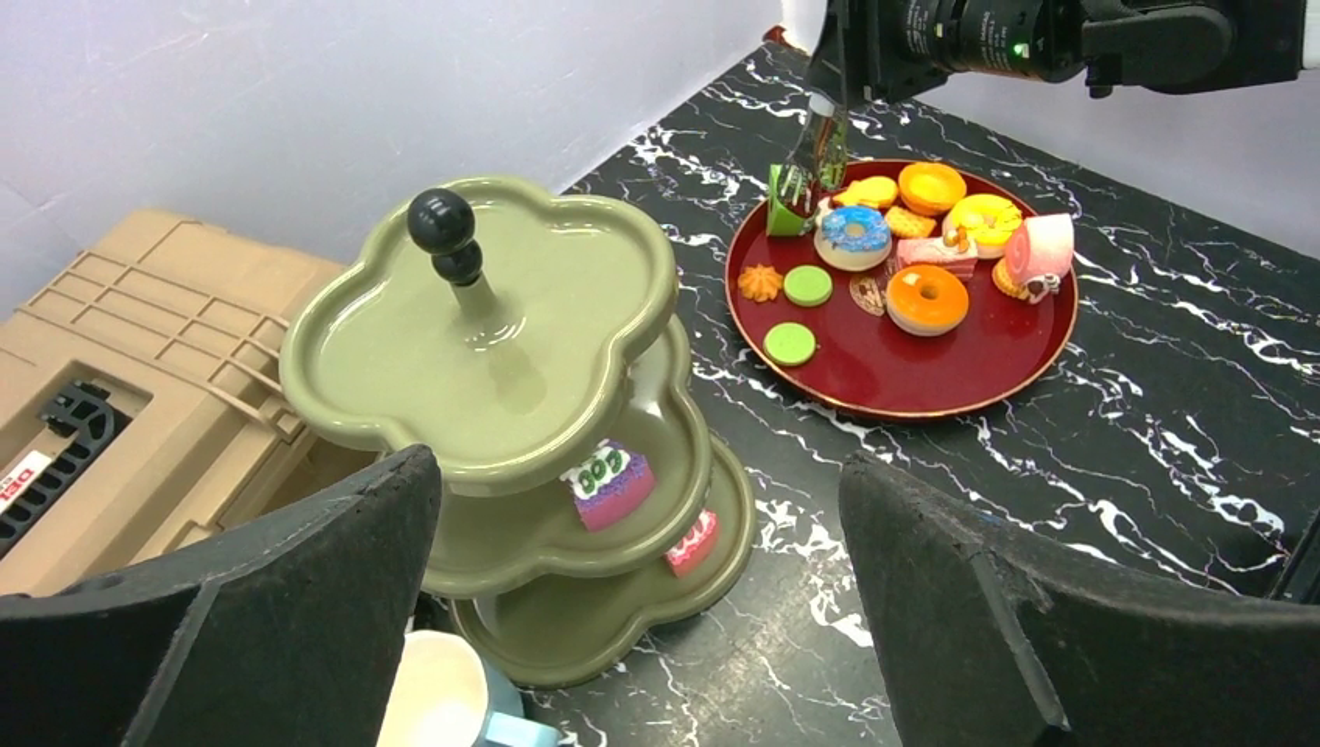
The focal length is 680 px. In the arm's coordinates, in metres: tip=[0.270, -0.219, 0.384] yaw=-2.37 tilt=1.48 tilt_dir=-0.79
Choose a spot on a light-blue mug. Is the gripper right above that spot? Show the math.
Light-blue mug: at (455, 701)
Where the gripper would land: (706, 713)
Error right in the image: about -0.136 m
Error up in the image: about -0.007 m
Image right, in the arm's axes = (cos(yaw), sin(yaw)) = (cos(-2.37), sin(-2.37)) = (-0.717, -0.697)
Image up, in the arm's axes = (-sin(yaw), cos(yaw)) = (0.697, -0.717)
Move = error right * image right + error up * image up = -0.136 * (-0.717, -0.697) + (-0.007) * (0.697, -0.717) = (0.093, 0.100) m
Target = tip + move = (0.270, -0.219) + (0.093, 0.100) = (0.363, -0.119) m
Distance to move = sqrt(0.093^2 + 0.100^2) = 0.137 m
Lined up (within 0.02 m)? 0.137 >= 0.02, so no
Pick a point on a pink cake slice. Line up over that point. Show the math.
Pink cake slice: at (612, 481)
Where the gripper would land: (706, 713)
Error right in the image: about -0.041 m
Error up in the image: about 0.096 m
Image right, in the arm's axes = (cos(yaw), sin(yaw)) = (cos(-2.37), sin(-2.37)) = (-0.717, -0.697)
Image up, in the arm's axes = (-sin(yaw), cos(yaw)) = (0.697, -0.717)
Move = error right * image right + error up * image up = -0.041 * (-0.717, -0.697) + 0.096 * (0.697, -0.717) = (0.096, -0.040) m
Target = tip + move = (0.270, -0.219) + (0.096, -0.040) = (0.366, -0.259) m
Distance to move = sqrt(0.096^2 + (-0.040)^2) = 0.104 m
Lined up already (within 0.02 m)? 0.104 >= 0.02, so no
